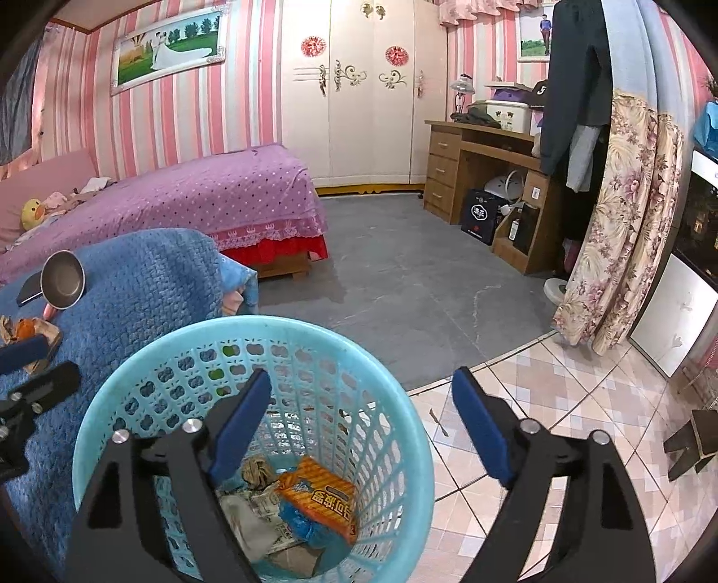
Prompt: Give a pixel on an orange snack wrapper, and its distance along the optical axis in cm.
Response: (320, 496), 22cm

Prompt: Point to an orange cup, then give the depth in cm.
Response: Not in frame.

Prompt: The spot at (418, 270) is how far from the camera? Give it in cm. Round it.
Response: 130

